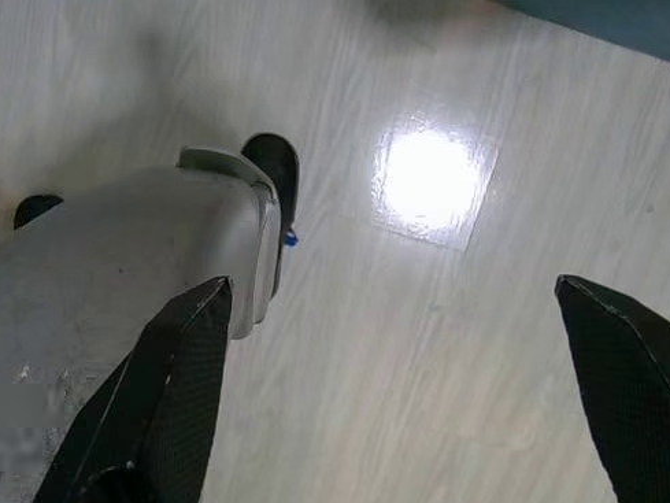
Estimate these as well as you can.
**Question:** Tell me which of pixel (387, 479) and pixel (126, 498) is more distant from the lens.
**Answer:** Pixel (387, 479)

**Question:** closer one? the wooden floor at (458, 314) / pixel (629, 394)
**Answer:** Pixel (629, 394)

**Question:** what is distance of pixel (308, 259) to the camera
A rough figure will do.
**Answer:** About 0.64 metres

